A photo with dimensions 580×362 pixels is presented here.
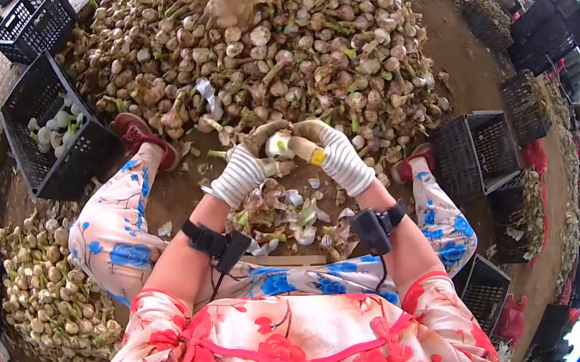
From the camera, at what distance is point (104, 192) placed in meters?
0.35

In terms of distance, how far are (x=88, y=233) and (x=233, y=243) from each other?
0.23m

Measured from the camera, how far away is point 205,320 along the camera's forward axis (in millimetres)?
215

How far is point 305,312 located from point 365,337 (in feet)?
0.24

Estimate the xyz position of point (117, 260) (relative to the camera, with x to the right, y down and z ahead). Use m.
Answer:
(-0.254, 0.128, 0.275)

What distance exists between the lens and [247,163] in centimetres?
33.3

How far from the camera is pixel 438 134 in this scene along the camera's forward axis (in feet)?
2.38

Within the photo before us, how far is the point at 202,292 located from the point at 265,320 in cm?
16.4

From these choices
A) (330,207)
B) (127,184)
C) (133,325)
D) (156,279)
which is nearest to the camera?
(133,325)

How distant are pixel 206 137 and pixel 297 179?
0.30 meters

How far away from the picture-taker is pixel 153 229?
0.61 metres

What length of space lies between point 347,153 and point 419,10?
3.949ft

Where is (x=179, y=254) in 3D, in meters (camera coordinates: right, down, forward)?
(-0.151, 0.106, 0.295)

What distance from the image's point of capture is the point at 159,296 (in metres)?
0.25

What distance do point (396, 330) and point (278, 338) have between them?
4.83 inches

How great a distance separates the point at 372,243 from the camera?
0.30m

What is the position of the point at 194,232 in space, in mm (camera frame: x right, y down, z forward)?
(-132, 75, 311)

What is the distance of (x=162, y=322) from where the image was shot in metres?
0.20

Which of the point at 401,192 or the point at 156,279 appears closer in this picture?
the point at 156,279

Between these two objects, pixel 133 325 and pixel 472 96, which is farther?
pixel 472 96

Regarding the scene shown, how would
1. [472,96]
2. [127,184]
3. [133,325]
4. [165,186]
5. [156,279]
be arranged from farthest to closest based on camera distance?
[472,96], [165,186], [127,184], [156,279], [133,325]

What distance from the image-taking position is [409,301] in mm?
280

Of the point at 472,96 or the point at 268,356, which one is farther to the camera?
the point at 472,96
